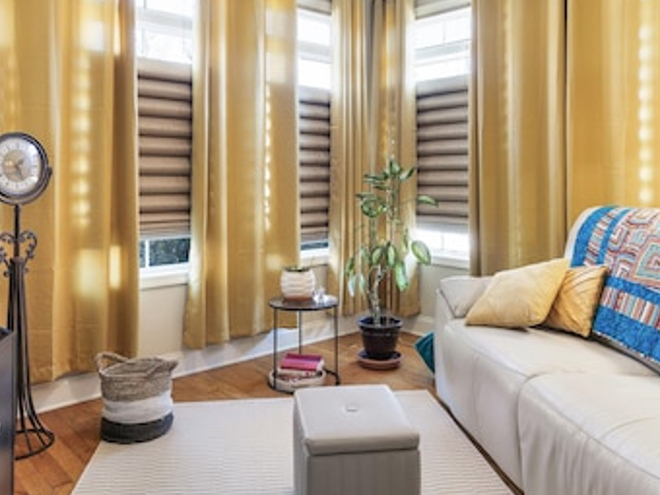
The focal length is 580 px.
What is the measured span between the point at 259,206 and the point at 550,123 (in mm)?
1889

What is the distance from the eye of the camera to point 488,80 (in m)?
3.76

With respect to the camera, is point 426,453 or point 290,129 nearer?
point 426,453

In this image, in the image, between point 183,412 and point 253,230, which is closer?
point 183,412

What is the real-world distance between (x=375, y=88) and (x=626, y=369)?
2.85 meters

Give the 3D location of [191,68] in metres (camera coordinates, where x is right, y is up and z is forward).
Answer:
(-0.84, 1.09, 3.39)

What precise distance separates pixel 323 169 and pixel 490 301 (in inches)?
71.7

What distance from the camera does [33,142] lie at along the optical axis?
2355 millimetres

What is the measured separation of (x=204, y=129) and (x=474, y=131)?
1.80 metres

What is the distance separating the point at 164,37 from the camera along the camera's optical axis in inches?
132

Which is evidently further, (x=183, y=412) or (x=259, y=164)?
(x=259, y=164)

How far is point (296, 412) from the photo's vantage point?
2.08m

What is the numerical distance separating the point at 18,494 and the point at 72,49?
204 cm

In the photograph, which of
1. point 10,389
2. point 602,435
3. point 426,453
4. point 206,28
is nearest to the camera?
point 602,435

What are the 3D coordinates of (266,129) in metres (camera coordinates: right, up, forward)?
(-0.42, 0.80, 3.79)

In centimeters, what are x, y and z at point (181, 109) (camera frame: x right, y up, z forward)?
(-89, 83, 339)

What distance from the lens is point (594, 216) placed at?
297cm

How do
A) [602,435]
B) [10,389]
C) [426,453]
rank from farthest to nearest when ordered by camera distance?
1. [426,453]
2. [10,389]
3. [602,435]

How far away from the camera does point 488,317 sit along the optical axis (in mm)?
2777

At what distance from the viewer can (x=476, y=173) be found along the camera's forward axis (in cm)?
390

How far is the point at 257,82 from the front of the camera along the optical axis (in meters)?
3.60

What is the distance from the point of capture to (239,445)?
105 inches

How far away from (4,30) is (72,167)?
2.37 feet
